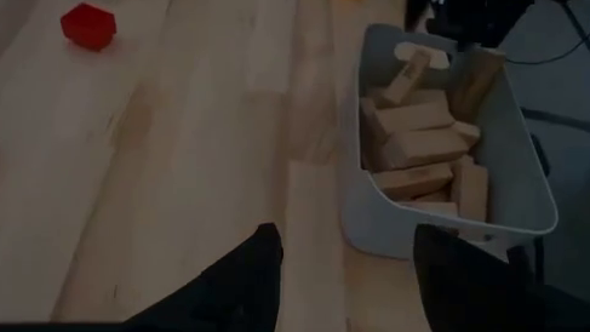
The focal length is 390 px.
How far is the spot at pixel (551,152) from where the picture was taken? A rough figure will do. 68 inches
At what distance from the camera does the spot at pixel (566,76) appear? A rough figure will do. 83 inches
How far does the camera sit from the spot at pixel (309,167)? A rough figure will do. 13 inches
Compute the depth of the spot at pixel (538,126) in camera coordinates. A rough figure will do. 71 inches
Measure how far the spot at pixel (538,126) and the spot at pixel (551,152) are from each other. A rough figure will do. 6 inches
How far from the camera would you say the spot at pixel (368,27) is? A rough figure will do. 14 inches
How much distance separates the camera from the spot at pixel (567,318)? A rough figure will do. 2 inches
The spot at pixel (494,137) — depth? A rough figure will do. 13 inches
